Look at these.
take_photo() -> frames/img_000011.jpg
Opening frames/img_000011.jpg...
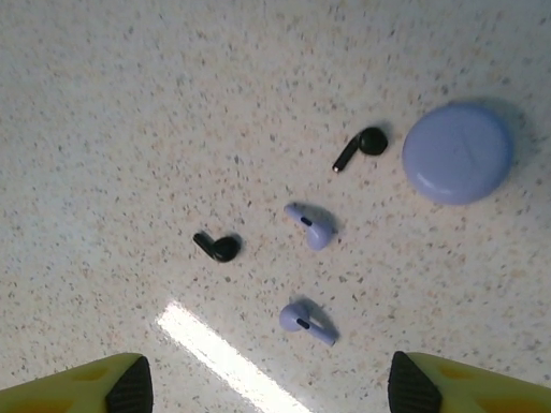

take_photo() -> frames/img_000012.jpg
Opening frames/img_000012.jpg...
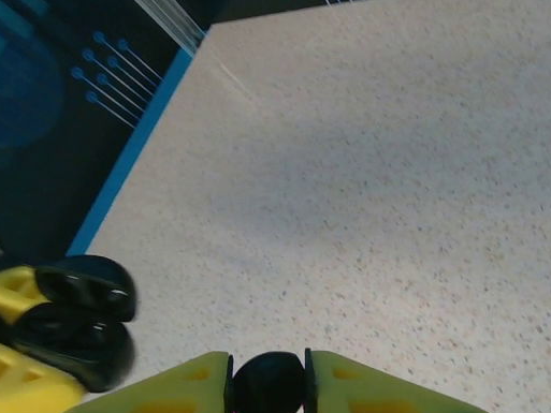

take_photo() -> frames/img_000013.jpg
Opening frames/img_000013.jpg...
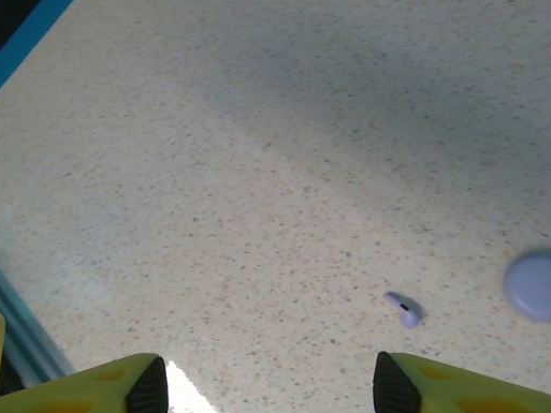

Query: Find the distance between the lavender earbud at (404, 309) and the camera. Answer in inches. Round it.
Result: ~13 inches
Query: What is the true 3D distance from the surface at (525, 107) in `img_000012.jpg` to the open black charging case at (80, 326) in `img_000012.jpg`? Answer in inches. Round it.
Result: ~16 inches
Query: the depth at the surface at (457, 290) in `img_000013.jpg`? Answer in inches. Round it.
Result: ~13 inches
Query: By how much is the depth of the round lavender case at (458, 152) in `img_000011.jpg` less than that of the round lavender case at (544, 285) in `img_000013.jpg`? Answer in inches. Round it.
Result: 4 inches
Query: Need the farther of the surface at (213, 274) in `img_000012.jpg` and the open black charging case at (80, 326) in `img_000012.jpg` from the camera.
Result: the surface at (213, 274) in `img_000012.jpg`
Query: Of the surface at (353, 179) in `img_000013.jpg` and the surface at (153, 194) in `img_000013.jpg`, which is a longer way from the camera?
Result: the surface at (153, 194) in `img_000013.jpg`
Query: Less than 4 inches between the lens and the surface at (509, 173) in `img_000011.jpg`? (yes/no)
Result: no
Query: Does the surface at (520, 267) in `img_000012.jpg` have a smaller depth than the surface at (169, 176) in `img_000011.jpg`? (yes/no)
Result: no
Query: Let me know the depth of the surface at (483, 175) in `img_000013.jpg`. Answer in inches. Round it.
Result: ~14 inches
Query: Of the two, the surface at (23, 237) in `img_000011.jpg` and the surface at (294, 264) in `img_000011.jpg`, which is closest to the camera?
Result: the surface at (294, 264) in `img_000011.jpg`
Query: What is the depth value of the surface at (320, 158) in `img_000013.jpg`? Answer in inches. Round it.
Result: ~16 inches
